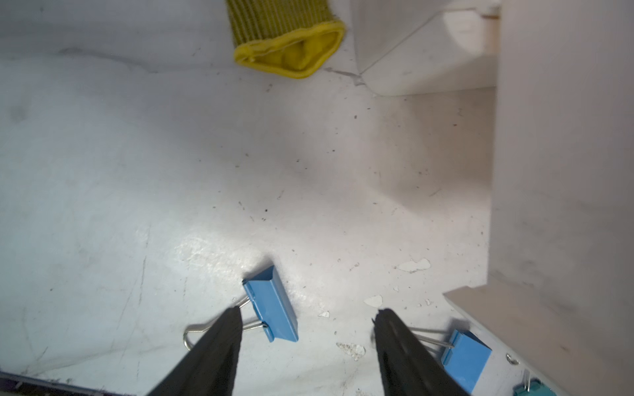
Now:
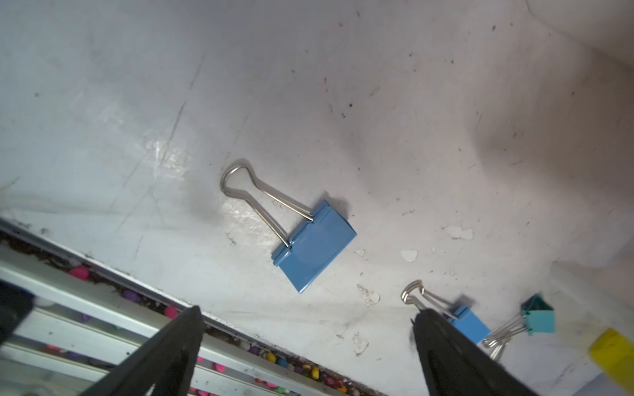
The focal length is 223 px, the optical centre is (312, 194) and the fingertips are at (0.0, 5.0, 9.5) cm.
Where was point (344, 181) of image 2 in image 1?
[285, 263]
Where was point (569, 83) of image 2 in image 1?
[447, 120]
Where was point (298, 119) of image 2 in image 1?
[230, 235]
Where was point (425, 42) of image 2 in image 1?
[305, 148]
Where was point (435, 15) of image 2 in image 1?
[305, 129]
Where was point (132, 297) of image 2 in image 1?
out of view
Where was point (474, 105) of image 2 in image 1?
[369, 169]
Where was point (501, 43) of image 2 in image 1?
[367, 122]
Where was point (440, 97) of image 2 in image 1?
[336, 176]
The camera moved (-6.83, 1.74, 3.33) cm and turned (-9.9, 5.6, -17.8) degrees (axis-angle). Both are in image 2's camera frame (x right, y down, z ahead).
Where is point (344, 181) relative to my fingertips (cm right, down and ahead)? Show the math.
Same point in image 1: (285, 263)
Lens distortion: small
With the camera's turn undone = (285, 263) rotated by (9.9, -5.6, 17.8) degrees = (250, 209)
Disparity in x = 250 − 344 = -94 px
Pixels from centre = 250 − 312 = -62 px
Depth = (focal length × move right − pixels from centre × move ahead) ÷ disparity = (223 × (-6.83) − (-62) × 3.33) ÷ (-94) = (-1523.09 − (-206.46)) ÷ (-94) = -1316.63 ÷ (-94) = 14.0 cm
Right of the camera = (x − centre x) × depth ÷ focal length = (344 − 312) × 14.0 ÷ 223 = 2.0 cm
Down from the camera = (y − centre y) × depth ÷ focal length = (181 − 194) × 14.0 ÷ 223 = -0.8 cm
Offset = (right, down, depth) − fingertips = (2.0, -0.8, 14.0) − (0.0, 5.0, 9.5) = (2.0, -5.8, 4.5) cm
Between the fingers? no
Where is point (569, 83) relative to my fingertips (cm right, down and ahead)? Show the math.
Same point in image 1: (447, 120)
Lens distortion: small
With the camera's turn undone = (447, 120) rotated by (9.9, -5.6, 17.8) degrees = (447, 124)
Disparity in x = 447 − 569 = -122 px
Pixels from centre = 447 − 312 = 135 px
Depth = (focal length × move right − pixels from centre × move ahead) ÷ disparity = (223 × (-6.83) − 135 × 3.33) ÷ (-122) = (-1523.09 − 449.55) ÷ (-122) = -1972.64 ÷ (-122) = 16.2 cm
Right of the camera ≈ 18.8 cm
Down from the camera ≈ -7.6 cm
Offset = (right, down, depth) − fingertips = (18.8, -7.6, 16.2) − (0.0, 5.0, 9.5) = (18.8, -12.6, 6.7) cm
Between the fingers? no
